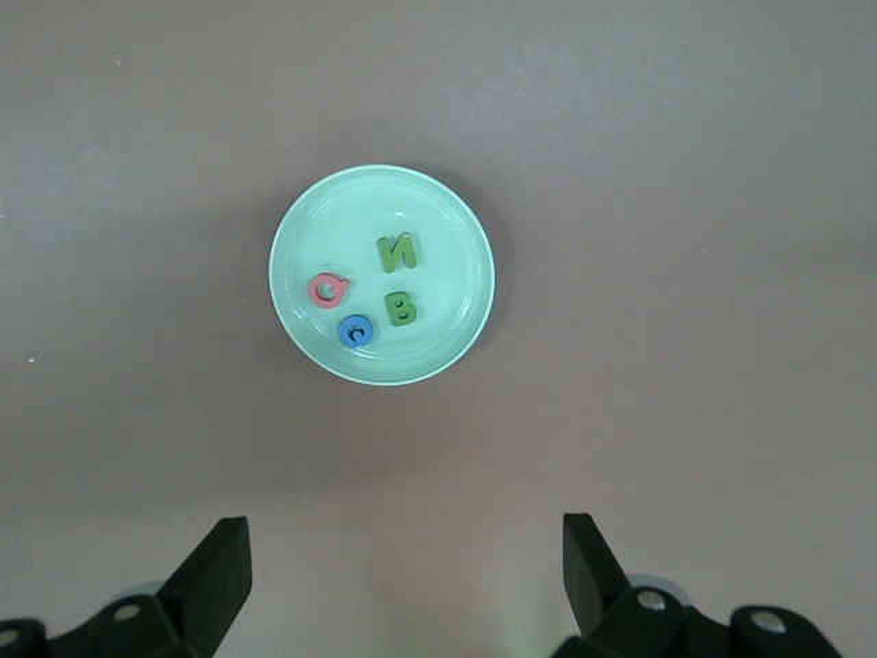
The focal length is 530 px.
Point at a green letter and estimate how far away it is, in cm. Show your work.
Pixel: (403, 250)
Edges: (379, 256), (414, 249)
Apparent span = sqrt((414 - 379)^2 + (256 - 249)^2) = 36 px
Actual span: about 3.2 cm
Depth = focal length * actual span / apparent span = 530 * 3.2 / 36 = 47.1 cm
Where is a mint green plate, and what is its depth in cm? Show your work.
Pixel: (440, 280)
Edges: (276, 239), (488, 310)
Apparent span = sqrt((488 - 276)^2 + (310 - 239)^2) = 224 px
Actual span: about 19.5 cm
Depth = focal length * actual span / apparent span = 530 * 19.5 / 224 = 46.1 cm
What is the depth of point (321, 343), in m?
0.50
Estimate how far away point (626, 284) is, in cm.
48.9
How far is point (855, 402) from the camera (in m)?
0.53
